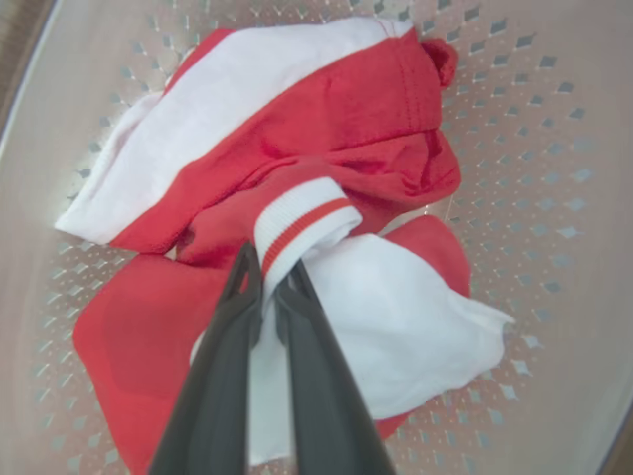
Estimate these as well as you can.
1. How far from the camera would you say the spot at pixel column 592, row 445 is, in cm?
11 cm
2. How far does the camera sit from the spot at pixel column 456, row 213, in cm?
21 cm
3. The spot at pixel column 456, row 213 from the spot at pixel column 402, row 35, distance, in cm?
11 cm
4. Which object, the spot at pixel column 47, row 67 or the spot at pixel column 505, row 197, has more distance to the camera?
the spot at pixel column 505, row 197
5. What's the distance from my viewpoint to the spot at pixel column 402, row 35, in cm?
16 cm
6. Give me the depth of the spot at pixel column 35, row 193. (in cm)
12 cm
